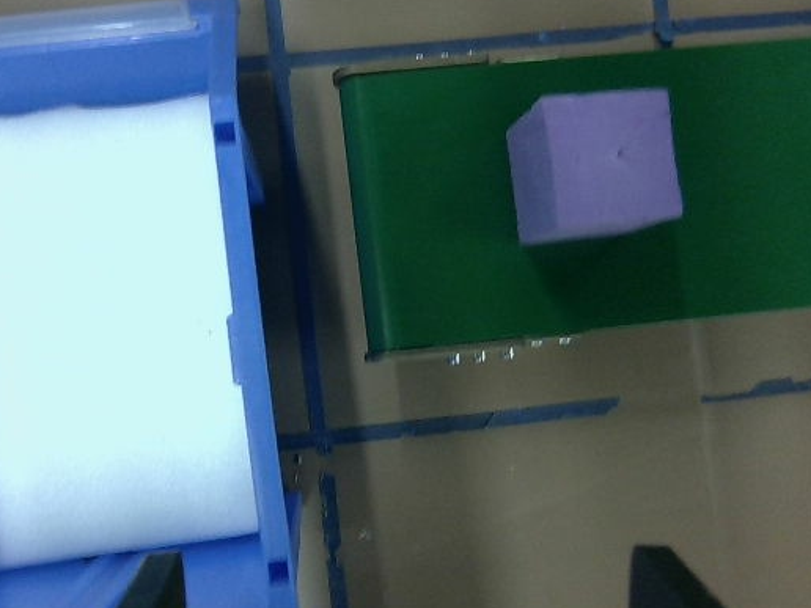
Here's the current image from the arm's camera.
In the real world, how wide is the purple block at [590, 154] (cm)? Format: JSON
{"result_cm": 7.6}
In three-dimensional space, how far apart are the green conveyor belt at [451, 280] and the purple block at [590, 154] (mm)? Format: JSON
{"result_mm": 90}
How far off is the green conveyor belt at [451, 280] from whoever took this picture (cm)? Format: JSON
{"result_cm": 37.6}
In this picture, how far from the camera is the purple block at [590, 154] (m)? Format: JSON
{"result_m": 0.341}
